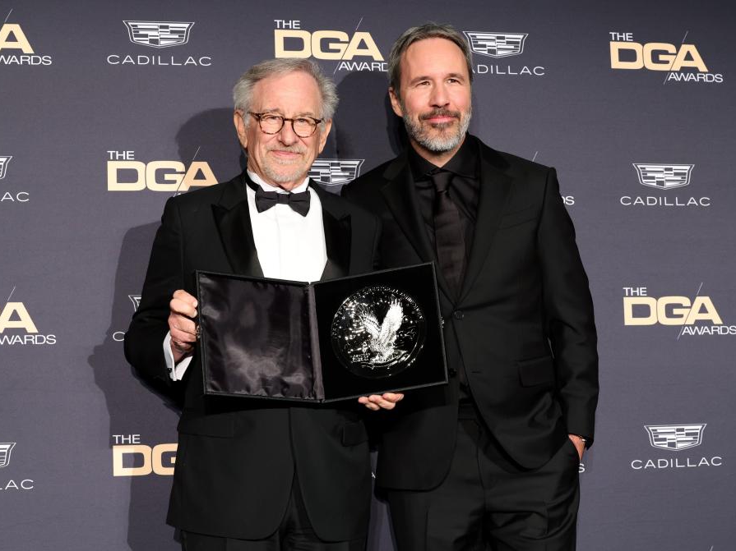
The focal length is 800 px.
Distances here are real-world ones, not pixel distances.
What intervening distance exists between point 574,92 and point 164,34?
1666 mm

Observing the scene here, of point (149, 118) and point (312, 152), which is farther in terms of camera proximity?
point (149, 118)

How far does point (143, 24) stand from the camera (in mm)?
3064

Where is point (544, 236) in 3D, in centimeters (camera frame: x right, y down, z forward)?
(56, -12, 254)

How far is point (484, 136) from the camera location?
3248mm

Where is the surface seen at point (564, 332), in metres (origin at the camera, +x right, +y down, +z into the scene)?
(0.62, 0.18, 2.55)

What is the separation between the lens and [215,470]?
211 centimetres

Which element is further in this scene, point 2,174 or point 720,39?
point 720,39

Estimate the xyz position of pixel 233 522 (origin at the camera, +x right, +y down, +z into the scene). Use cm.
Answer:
(-35, 64, 208)

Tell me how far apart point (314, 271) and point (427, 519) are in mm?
816

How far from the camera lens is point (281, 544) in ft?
7.07

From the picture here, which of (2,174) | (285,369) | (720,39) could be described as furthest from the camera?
(720,39)

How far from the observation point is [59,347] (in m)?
2.92

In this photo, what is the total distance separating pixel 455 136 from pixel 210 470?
50.7 inches

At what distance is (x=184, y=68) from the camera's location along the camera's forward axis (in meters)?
3.08

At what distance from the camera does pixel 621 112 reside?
3.35m

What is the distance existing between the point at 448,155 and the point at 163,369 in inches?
45.7

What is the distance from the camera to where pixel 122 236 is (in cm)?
298

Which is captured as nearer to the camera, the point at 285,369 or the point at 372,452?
the point at 285,369

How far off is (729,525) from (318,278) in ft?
7.11

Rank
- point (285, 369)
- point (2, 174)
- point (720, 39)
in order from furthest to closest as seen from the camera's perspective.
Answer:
point (720, 39), point (2, 174), point (285, 369)

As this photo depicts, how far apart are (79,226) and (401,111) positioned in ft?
4.16

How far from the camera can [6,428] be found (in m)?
2.87
